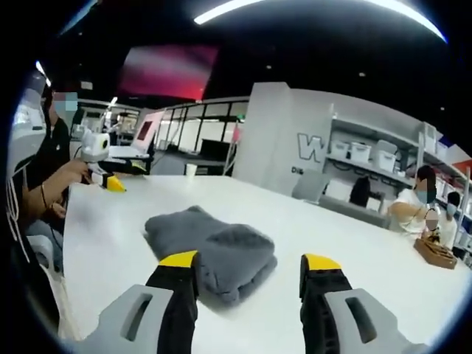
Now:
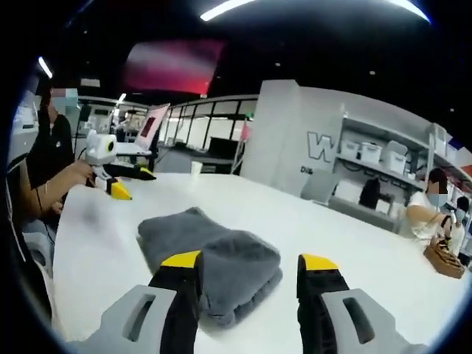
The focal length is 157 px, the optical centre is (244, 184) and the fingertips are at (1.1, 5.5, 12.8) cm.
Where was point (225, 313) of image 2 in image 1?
[230, 290]
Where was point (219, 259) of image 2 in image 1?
[220, 247]
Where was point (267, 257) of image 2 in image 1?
[262, 246]
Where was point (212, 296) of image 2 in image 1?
[219, 275]
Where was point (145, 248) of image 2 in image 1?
[152, 242]
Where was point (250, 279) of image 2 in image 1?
[249, 263]
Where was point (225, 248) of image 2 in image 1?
[225, 239]
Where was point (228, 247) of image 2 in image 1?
[228, 238]
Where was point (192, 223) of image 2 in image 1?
[194, 220]
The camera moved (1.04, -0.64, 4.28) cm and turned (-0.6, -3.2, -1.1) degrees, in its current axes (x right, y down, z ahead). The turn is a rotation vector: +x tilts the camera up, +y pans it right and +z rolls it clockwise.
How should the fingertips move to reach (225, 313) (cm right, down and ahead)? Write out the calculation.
Same point in image 1: (230, 290)
Lens distortion: too large to triangulate
Depth ≈ 13.6 cm
Right of the camera ≈ -2.3 cm
Down from the camera ≈ 15.0 cm
Offset = (right, down, depth) − fingertips = (-2.3, 15.0, 13.6) − (1.1, 5.5, 12.8) = (-3.4, 9.5, 0.8) cm
Between the fingers? no
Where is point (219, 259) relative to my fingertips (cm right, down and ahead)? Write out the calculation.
Same point in image 1: (220, 247)
Lens distortion: too large to triangulate
Depth ≈ 22.6 cm
Right of the camera ≈ -4.0 cm
Down from the camera ≈ 11.8 cm
Offset = (right, down, depth) − fingertips = (-4.0, 11.8, 22.6) − (1.1, 5.5, 12.8) = (-5.1, 6.3, 9.8) cm
Between the fingers? no
